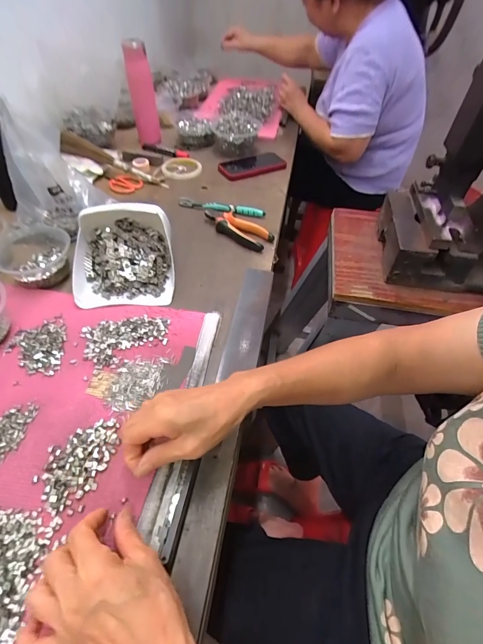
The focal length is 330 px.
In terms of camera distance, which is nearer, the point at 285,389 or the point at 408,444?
the point at 285,389

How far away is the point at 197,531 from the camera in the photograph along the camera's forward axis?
326mm

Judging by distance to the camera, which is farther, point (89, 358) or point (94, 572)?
point (89, 358)

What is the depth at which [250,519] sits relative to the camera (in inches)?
35.18

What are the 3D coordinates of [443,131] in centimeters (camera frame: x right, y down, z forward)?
(105.2, -99.2, 171.5)

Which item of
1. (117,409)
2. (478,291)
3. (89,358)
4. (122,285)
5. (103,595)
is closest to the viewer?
(103,595)

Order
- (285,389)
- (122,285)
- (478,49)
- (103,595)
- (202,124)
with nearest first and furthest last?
1. (103,595)
2. (285,389)
3. (122,285)
4. (202,124)
5. (478,49)

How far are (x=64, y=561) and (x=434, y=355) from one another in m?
0.38

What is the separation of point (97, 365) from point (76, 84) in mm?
725

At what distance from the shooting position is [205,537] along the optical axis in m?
0.32

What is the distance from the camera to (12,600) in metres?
0.28

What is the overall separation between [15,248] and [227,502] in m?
0.57

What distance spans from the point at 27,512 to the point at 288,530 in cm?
64.6

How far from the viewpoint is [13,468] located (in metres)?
0.35

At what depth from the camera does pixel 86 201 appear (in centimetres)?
63.8

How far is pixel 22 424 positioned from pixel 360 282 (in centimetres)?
56.5

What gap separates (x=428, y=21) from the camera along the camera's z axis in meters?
1.30

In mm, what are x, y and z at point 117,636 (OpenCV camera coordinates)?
(-84, 215, 224)

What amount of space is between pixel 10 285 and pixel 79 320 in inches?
5.72

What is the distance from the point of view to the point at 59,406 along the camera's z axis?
395 millimetres

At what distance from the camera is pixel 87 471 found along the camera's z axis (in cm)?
34.5

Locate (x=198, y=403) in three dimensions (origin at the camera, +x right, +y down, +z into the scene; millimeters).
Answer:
(-40, 75, 302)

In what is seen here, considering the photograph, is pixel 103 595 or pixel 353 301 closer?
pixel 103 595
